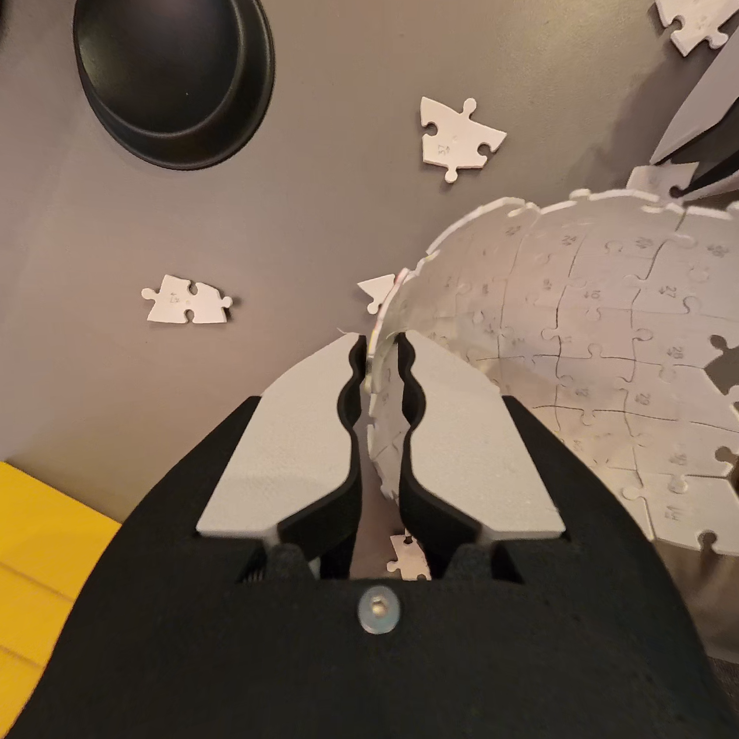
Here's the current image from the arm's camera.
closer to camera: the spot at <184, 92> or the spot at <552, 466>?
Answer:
The spot at <552, 466>.
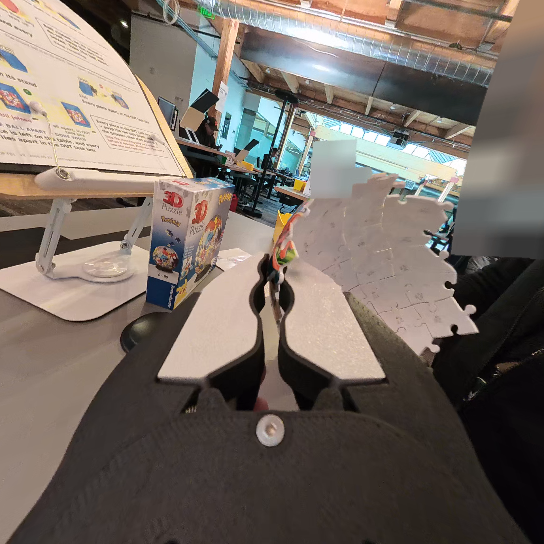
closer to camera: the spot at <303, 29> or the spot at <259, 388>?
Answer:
The spot at <259, 388>.
